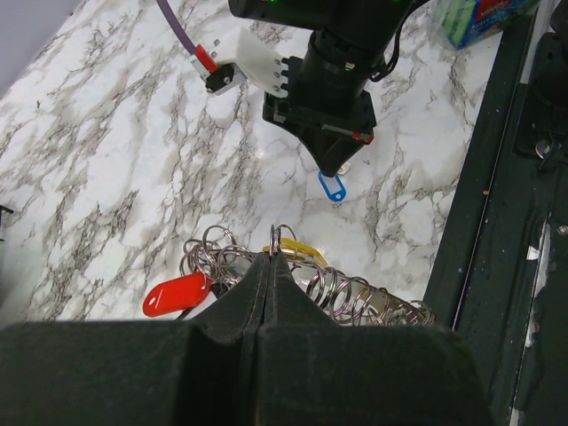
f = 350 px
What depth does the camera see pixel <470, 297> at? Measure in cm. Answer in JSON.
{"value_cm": 36.1}
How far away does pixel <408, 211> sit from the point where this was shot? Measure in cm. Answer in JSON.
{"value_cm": 40.3}
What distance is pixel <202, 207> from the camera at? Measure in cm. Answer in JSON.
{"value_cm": 43.9}
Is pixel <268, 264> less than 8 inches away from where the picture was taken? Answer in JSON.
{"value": true}
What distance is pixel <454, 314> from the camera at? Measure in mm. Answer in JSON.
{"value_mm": 357}
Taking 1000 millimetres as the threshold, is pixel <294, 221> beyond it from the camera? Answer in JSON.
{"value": false}
